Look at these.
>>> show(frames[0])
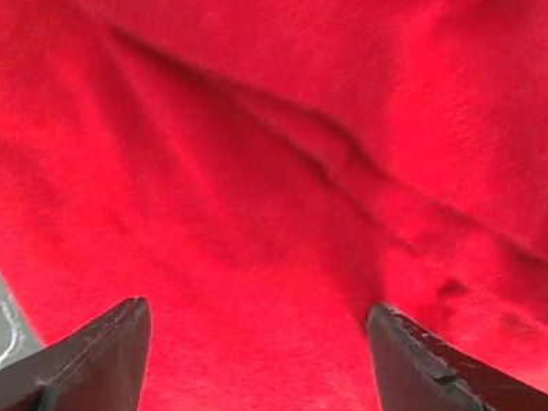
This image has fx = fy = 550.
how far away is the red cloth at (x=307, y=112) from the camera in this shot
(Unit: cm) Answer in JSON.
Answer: {"result_cm": 14.6}
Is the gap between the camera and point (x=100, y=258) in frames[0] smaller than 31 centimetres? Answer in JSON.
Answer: {"result": true}
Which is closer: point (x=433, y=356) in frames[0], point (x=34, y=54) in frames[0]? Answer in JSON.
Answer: {"result": "point (x=433, y=356) in frames[0]"}
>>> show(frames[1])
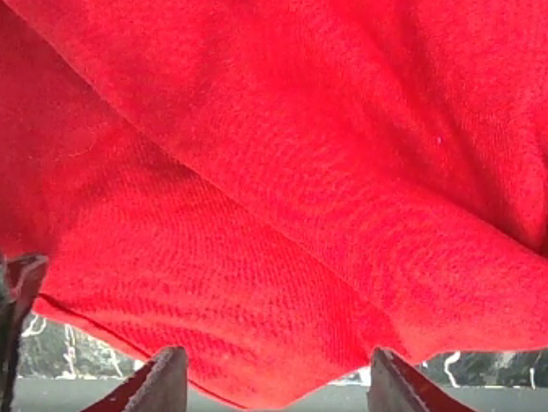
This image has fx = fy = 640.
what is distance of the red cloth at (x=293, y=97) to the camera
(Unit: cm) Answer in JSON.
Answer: {"result_cm": 21.7}
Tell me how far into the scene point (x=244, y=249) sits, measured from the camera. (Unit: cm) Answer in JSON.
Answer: {"result_cm": 25.4}
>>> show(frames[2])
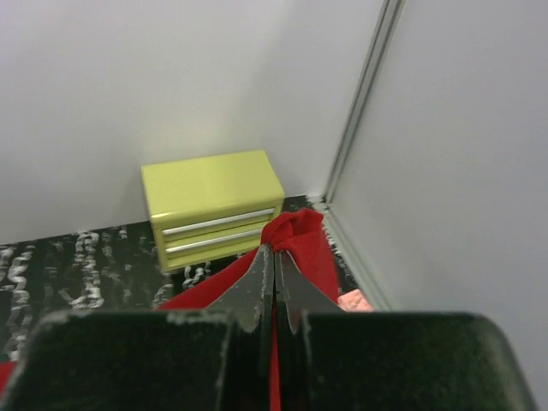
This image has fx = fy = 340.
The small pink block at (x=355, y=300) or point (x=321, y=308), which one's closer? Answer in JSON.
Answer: {"result": "point (x=321, y=308)"}
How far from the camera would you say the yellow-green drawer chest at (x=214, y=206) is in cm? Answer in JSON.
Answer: {"result_cm": 66.9}
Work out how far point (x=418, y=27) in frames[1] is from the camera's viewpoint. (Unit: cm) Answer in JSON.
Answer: {"result_cm": 21.1}
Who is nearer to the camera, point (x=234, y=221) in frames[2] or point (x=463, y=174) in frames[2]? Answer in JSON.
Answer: {"result": "point (x=463, y=174) in frames[2]"}
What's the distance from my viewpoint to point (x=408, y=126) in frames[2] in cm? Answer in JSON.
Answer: {"result_cm": 68.9}
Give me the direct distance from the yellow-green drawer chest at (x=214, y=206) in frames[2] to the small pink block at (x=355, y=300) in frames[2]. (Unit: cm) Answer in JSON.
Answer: {"result_cm": 34.9}
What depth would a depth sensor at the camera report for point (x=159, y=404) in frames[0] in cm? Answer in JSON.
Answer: {"result_cm": 18.2}
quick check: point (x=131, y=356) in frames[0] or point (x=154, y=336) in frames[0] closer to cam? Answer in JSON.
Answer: {"result": "point (x=131, y=356) in frames[0]"}
